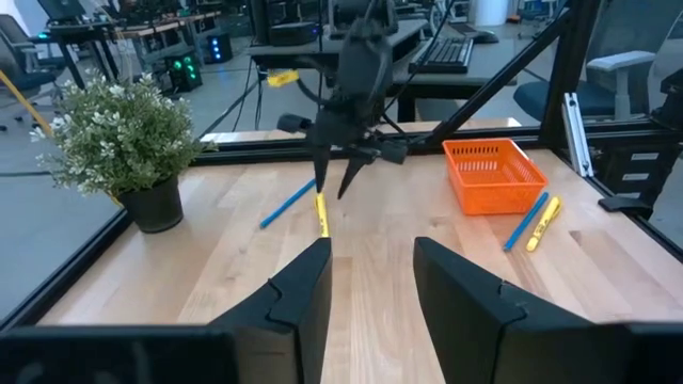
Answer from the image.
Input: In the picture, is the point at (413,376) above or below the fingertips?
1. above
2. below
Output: 2. below
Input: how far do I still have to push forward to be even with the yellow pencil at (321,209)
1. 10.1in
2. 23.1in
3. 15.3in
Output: 3. 15.3in
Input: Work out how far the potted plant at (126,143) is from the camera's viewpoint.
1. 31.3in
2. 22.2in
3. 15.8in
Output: 3. 15.8in
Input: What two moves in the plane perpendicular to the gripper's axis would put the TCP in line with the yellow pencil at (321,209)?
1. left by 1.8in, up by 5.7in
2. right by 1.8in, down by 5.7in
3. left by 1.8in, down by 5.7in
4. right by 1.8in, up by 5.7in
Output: 3. left by 1.8in, down by 5.7in
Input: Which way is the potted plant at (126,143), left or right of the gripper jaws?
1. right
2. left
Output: 2. left
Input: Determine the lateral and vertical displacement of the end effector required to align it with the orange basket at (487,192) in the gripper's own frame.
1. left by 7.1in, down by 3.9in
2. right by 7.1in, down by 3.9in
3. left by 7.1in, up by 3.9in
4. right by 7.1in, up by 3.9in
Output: 2. right by 7.1in, down by 3.9in
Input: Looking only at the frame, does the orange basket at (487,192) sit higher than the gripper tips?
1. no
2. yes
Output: 2. yes
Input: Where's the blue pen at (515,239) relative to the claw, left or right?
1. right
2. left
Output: 1. right
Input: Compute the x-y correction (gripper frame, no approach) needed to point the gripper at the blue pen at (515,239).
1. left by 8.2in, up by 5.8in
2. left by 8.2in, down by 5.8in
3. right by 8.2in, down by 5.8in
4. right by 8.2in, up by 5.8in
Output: 3. right by 8.2in, down by 5.8in
